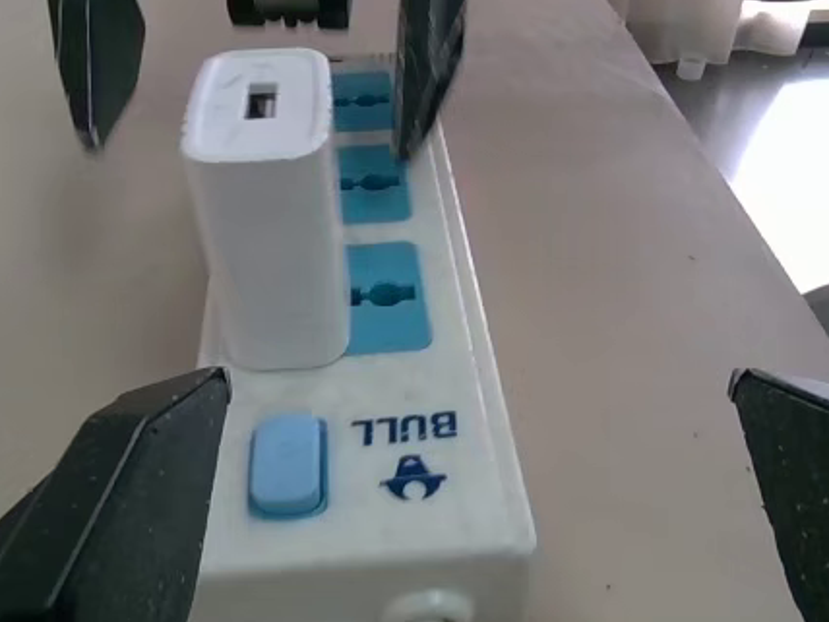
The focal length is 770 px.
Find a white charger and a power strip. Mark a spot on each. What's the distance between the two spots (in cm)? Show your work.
White charger: at (266, 202), depth ≈ 12.0 cm
Power strip: at (367, 452), depth ≈ 13.3 cm
Offset in the image plane ≈ 4.4 cm
Depth offset = 13.3 - 12.0 = 1.3 cm
Straight-line distance = sqrt(offset in the image plane^2 + depth offset^2) = sqrt(4.4^2 + 1.3^2) = 4.6 cm
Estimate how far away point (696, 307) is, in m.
0.212
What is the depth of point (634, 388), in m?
0.191
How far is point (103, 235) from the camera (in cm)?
23.3
